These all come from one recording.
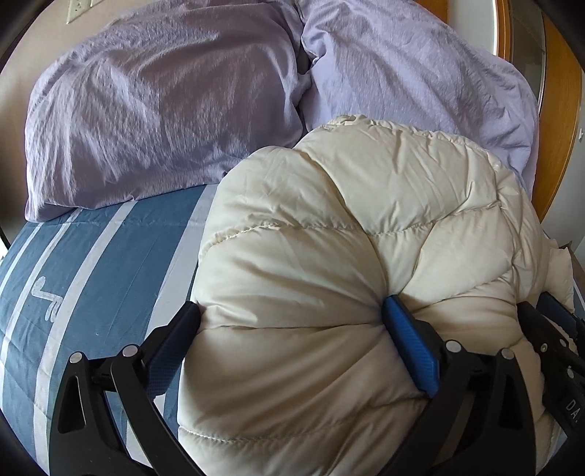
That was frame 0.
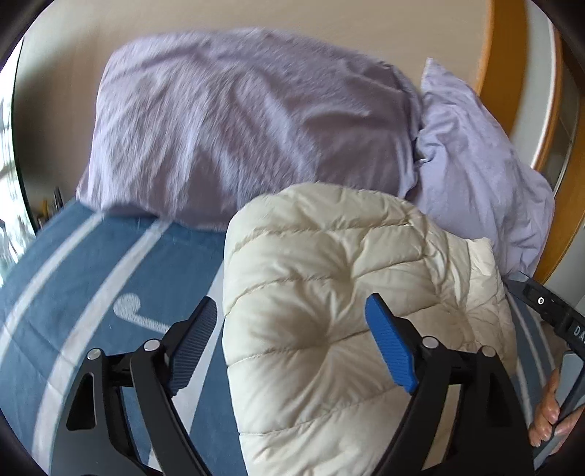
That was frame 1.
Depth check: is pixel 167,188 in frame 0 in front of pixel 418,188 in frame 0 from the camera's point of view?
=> No
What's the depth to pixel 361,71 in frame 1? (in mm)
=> 258
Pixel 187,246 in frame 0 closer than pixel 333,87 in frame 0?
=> Yes
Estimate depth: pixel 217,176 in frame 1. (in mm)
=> 268
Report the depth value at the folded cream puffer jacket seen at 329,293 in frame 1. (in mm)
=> 149
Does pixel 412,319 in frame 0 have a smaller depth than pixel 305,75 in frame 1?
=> Yes
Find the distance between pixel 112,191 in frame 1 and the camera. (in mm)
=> 245
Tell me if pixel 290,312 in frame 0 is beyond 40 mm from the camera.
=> Yes
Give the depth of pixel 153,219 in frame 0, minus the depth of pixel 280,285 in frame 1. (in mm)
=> 82
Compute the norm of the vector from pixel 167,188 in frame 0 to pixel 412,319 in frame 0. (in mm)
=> 313
